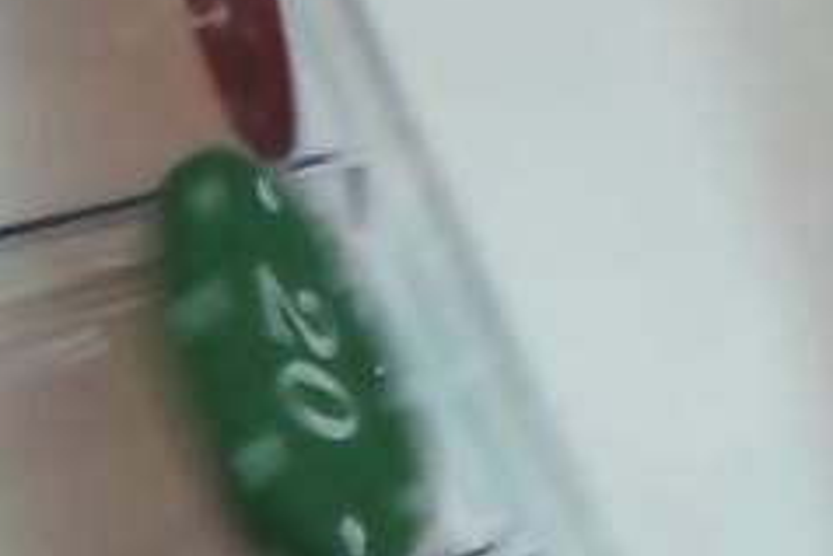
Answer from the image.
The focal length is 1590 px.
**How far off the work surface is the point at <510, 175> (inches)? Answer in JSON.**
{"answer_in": 0.0}

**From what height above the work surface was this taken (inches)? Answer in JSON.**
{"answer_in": 5.7}

